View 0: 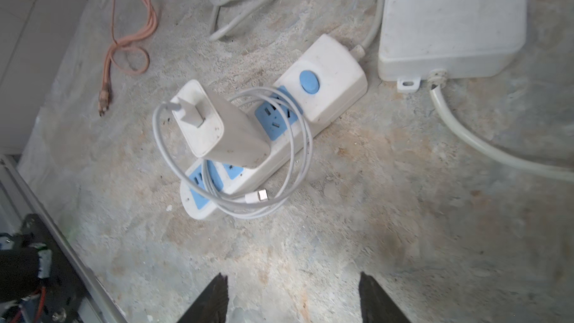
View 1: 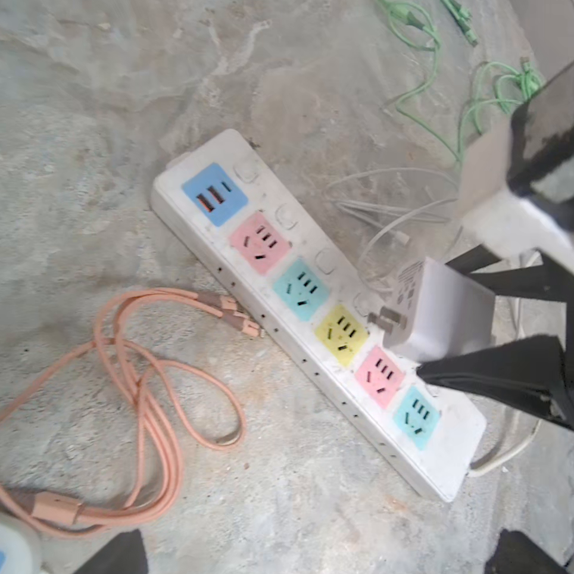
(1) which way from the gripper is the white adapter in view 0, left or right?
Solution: right
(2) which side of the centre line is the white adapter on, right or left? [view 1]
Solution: right
